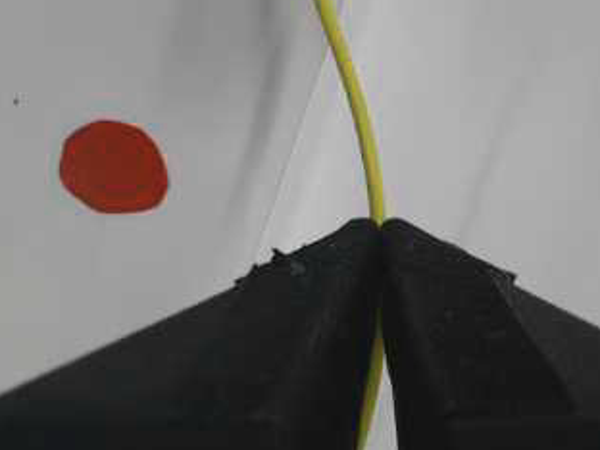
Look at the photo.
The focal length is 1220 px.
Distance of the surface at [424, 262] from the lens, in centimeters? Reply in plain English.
The camera sees the surface at [424, 262] at a depth of 13.5 cm.
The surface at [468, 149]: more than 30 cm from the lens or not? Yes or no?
no
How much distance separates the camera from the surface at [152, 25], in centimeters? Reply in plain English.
The camera sees the surface at [152, 25] at a depth of 18.5 cm.
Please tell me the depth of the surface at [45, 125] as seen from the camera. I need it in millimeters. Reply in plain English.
The surface at [45, 125] sits 191 mm from the camera.
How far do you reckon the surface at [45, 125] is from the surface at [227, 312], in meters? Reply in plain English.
Going straight from the surface at [45, 125] to the surface at [227, 312] covers 0.094 m.
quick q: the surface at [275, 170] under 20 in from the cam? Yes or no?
yes
